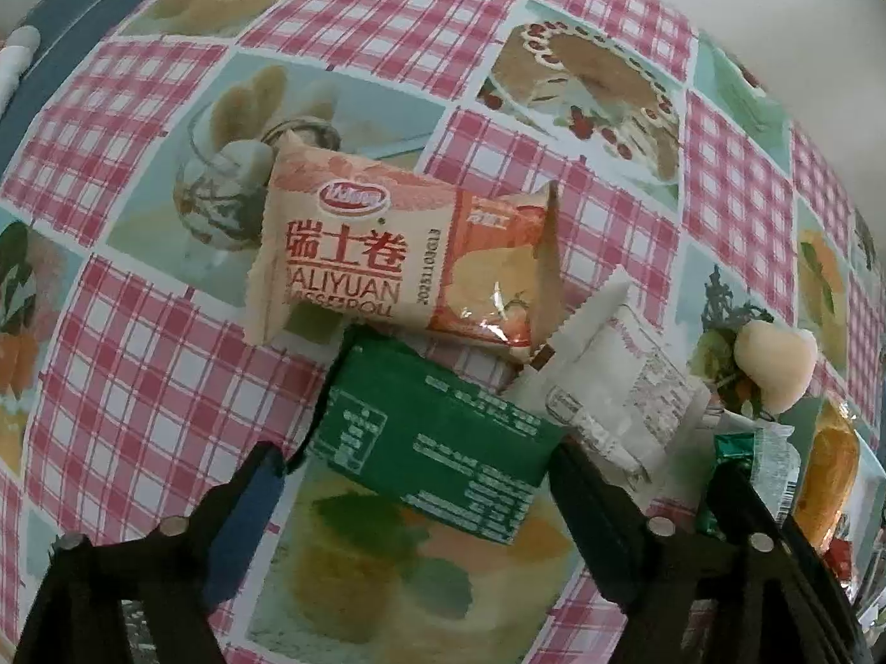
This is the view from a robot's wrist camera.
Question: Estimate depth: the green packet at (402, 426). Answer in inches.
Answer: 4.3 in.

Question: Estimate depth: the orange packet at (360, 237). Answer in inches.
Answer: 4.0 in.

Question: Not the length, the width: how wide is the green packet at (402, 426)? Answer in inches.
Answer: 1.6 in.

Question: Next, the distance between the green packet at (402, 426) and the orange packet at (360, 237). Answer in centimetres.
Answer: 5.3 cm.

